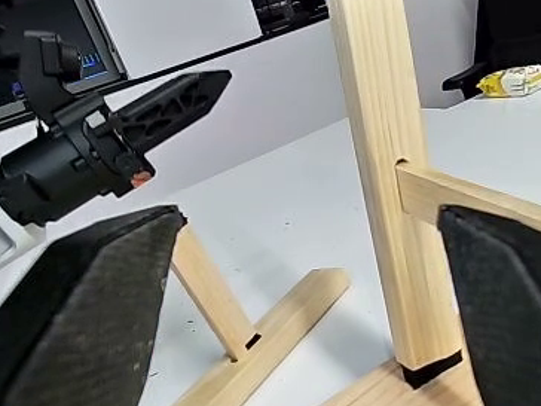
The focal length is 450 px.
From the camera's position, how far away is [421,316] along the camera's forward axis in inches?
9.77

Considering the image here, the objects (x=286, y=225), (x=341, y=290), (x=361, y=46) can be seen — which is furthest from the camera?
(x=286, y=225)

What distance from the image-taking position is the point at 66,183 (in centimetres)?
26.9

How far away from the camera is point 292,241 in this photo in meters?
0.525

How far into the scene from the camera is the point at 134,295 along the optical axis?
0.277 ft

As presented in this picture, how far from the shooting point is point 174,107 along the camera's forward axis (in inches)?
11.10

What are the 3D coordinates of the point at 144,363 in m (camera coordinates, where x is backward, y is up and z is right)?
(-0.088, -0.030, -0.023)

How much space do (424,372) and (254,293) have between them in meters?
0.221

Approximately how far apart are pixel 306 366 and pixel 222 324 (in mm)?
68

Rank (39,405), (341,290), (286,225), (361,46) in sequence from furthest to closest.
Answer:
(286,225), (341,290), (361,46), (39,405)

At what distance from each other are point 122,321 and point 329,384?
0.255 metres

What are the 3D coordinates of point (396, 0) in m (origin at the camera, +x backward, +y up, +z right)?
(-0.222, 0.103, 0.064)

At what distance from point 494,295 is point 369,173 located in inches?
6.61

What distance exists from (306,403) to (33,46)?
0.884ft

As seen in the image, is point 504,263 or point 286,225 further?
point 286,225

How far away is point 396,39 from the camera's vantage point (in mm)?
224

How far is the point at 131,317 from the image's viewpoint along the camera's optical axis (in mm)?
84

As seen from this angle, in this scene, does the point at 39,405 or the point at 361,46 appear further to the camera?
the point at 361,46

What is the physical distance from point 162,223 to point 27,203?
19.9cm

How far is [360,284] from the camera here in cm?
39.3

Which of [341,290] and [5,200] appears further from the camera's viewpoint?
[341,290]

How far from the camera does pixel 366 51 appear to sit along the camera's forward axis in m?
0.221

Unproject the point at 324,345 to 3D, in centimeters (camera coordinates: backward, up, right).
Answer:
(-34.2, -10.8, 4.2)
